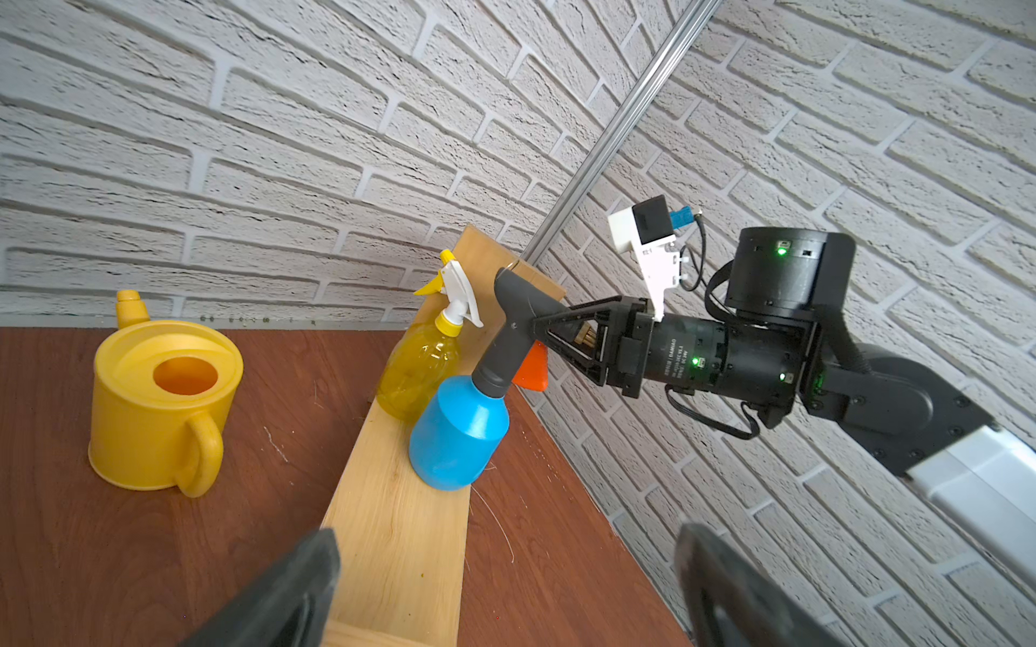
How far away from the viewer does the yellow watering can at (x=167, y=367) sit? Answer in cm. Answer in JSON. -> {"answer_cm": 31.1}
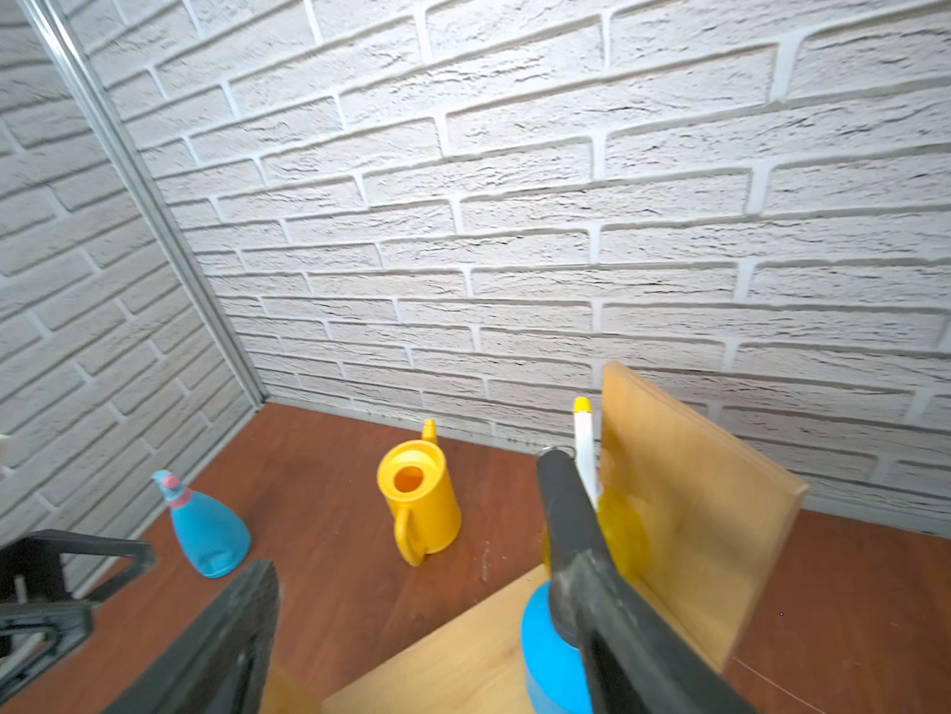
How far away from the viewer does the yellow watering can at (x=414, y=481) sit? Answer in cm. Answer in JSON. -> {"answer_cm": 56.4}
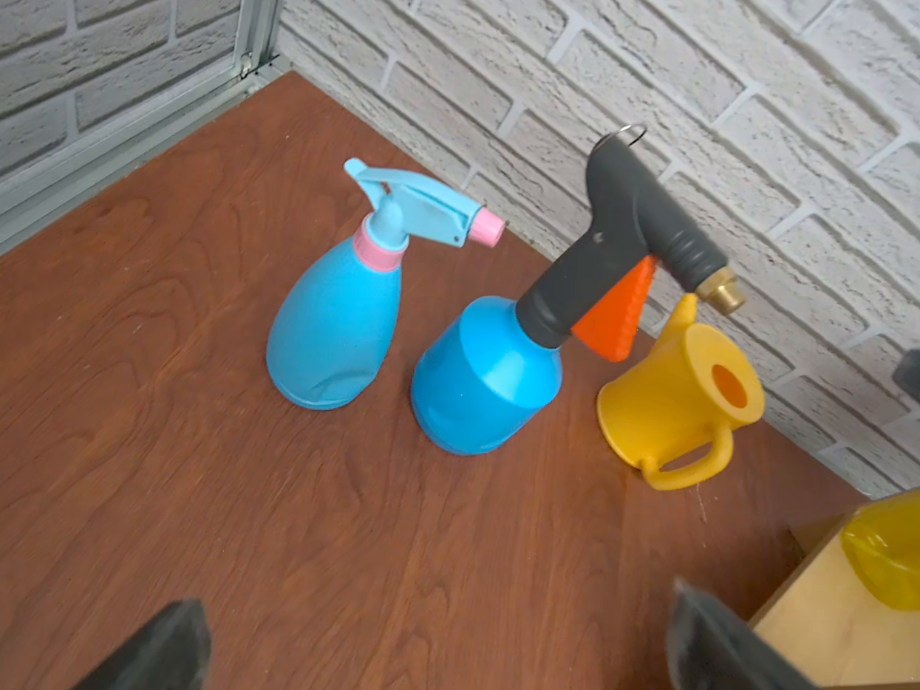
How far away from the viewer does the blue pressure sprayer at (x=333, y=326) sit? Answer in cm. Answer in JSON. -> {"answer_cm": 31.4}
